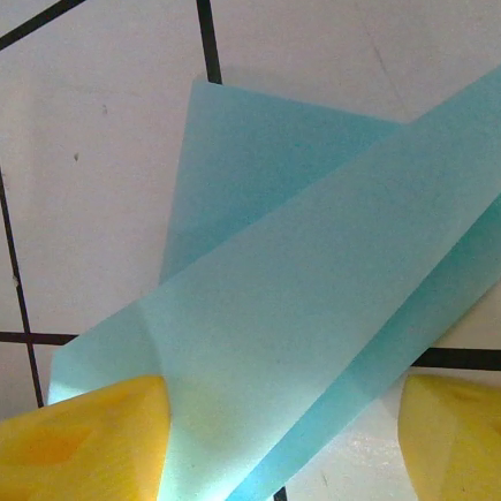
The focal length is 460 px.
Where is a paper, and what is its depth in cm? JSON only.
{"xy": [320, 219], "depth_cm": 9.4}
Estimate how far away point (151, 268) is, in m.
0.12
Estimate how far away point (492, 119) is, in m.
0.08
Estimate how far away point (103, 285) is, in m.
0.14
